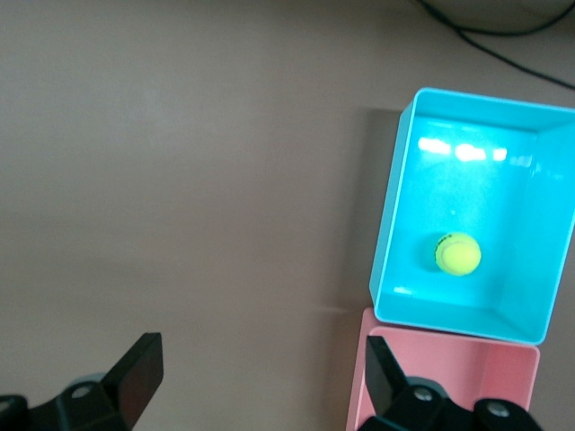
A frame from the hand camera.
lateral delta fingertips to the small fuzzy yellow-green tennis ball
right 26.1 cm

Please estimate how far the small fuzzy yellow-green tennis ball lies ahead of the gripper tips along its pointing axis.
33.8 cm

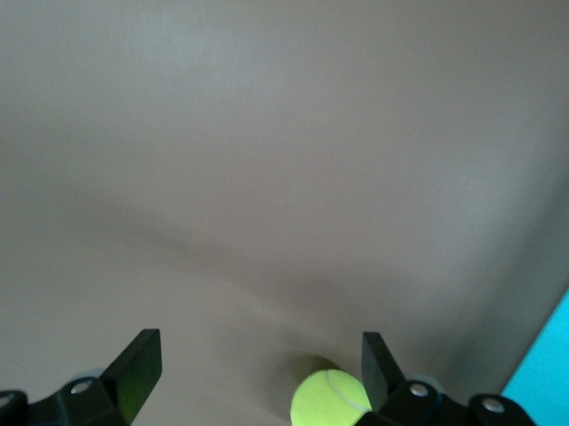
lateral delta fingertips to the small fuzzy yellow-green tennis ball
right 4.8 cm

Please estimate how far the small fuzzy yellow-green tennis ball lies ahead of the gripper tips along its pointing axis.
10.2 cm

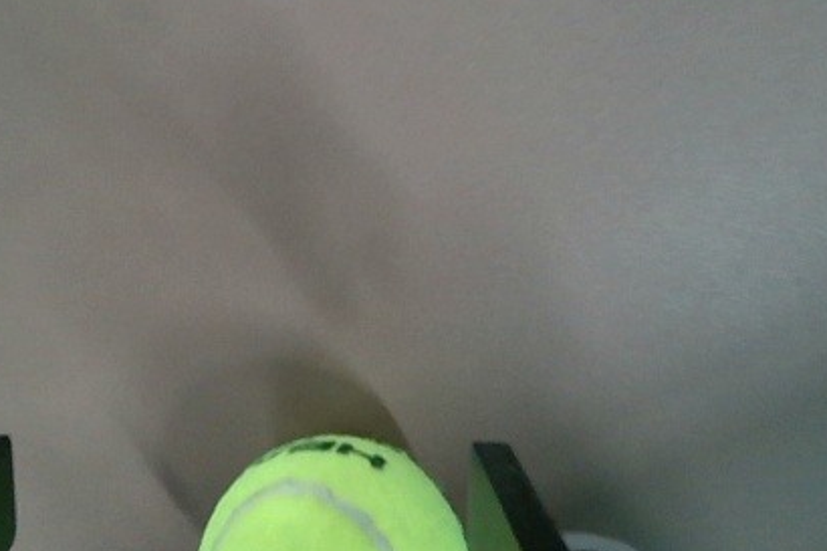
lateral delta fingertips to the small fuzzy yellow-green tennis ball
right 1.8 cm

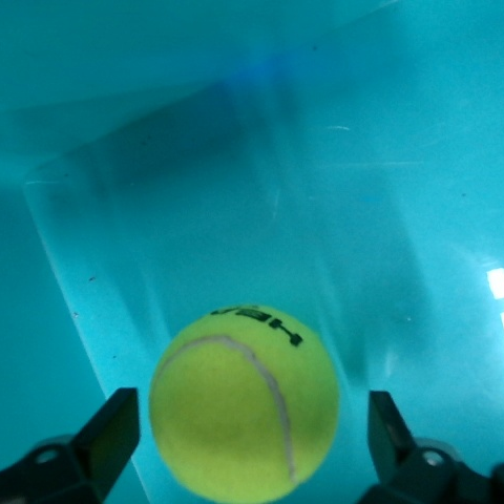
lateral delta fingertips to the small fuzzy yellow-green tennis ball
left 0.1 cm

